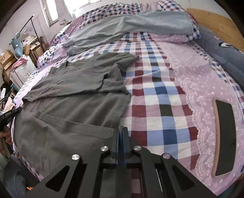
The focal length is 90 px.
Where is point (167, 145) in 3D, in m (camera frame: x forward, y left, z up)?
(0.118, -0.070, -0.059)

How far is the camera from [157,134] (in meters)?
0.131

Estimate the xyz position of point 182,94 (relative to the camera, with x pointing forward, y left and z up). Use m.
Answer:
(0.164, -0.130, 0.023)

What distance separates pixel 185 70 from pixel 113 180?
0.311 m

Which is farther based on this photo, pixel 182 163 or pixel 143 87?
pixel 143 87

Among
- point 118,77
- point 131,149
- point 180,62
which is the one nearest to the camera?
point 131,149

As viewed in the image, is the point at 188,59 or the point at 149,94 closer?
the point at 149,94

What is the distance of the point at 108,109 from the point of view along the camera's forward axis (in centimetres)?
16.6

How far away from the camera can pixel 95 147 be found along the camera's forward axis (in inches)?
4.90

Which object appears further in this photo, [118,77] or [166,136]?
[118,77]

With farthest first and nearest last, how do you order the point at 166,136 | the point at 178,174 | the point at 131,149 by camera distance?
the point at 166,136 > the point at 131,149 > the point at 178,174

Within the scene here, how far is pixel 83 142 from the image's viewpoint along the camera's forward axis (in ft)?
0.438

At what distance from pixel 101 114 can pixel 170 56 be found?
0.326 meters

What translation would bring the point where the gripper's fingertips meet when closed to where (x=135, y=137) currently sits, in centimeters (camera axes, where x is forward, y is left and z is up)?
(0.5, -2.2, -1.0)

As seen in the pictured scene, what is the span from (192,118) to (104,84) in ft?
0.649

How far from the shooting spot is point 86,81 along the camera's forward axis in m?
0.237

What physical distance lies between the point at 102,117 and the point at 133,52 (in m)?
0.310

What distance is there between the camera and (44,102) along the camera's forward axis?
0.218 metres

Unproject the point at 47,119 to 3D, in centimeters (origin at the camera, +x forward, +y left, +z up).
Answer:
(17.6, 17.6, -3.3)

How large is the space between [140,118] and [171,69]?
0.175 meters

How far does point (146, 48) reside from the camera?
35.5 cm

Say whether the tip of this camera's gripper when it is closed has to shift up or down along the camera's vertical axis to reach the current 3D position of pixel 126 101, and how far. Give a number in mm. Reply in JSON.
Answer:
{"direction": "up", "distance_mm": 44}

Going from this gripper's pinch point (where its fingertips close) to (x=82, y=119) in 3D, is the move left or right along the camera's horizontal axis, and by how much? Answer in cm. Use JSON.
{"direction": "left", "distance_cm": 7.2}

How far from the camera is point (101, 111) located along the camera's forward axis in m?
0.165

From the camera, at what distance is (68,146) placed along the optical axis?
13.3 centimetres

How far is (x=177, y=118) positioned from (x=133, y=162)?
0.394ft

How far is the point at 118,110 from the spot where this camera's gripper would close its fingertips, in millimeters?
40
